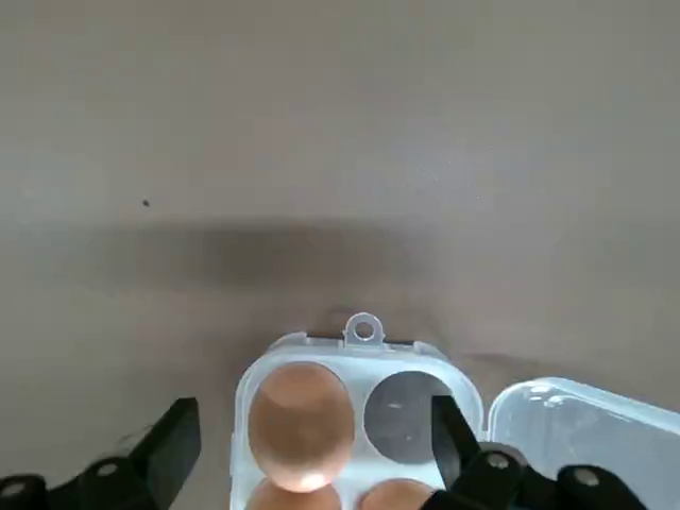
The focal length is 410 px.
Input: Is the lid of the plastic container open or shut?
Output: The lid is open, folded out to the right.
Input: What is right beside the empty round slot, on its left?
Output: A brown egg
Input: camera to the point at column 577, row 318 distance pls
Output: Approx. 0.199 m
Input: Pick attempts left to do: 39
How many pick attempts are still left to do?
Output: 39 pick attempts
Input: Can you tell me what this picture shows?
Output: Black gripper fingers reach towards an open plastic holder with brown eggs and an empty slot, set on a plain greyish-brown surface.
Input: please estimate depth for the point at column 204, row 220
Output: Approx. 0.200 m
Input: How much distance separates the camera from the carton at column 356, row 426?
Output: Approx. 0.175 m
